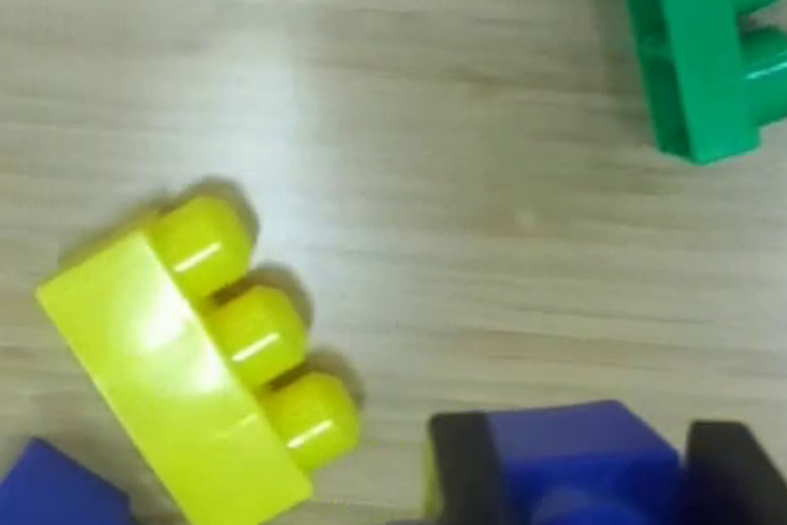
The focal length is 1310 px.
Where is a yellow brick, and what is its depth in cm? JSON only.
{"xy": [184, 343], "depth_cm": 38.4}
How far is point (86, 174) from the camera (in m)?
0.40
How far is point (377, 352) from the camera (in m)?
0.42
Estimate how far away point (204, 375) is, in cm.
38.7
